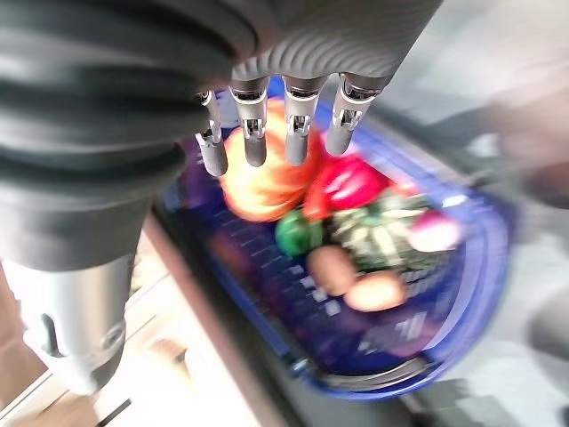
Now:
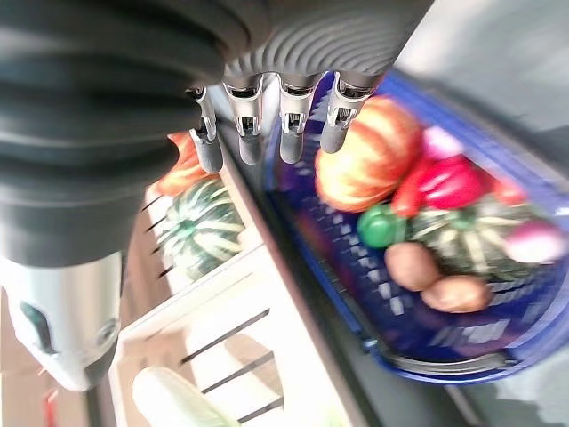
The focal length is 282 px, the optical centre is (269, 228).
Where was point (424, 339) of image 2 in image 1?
[351, 347]
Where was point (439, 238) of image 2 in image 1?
[352, 237]
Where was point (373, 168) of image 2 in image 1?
[279, 174]
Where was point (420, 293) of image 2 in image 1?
[343, 296]
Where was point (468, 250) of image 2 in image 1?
[380, 245]
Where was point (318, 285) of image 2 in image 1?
[239, 309]
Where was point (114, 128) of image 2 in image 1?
on the gripper
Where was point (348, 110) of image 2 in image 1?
on the gripper
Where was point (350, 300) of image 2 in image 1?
[275, 319]
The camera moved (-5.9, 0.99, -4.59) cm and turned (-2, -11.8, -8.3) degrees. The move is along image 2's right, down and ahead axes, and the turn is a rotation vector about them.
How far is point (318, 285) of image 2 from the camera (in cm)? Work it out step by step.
Match in image 1: (239, 309)
Lens distortion: small
Without the rotation = (239, 309) rotated by (2, 11.8, 8.3) degrees = (287, 297)
Parallax in x = 287 − 318 = -31 px
Pixels from centre = 287 − 269 = 18 px
Depth = (focal length × move right − pixels from centre × move ahead) / parallax = (282 × (-5.9) − 18 × (-4.59)) / (-31) = (-1663.8 − (-82.62)) / (-31) = -1581.18 / (-31) = 51.0 cm
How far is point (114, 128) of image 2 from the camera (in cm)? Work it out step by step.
Match in image 1: it moves with the camera, so can't triangulate
Depth ≈ 4.8 cm
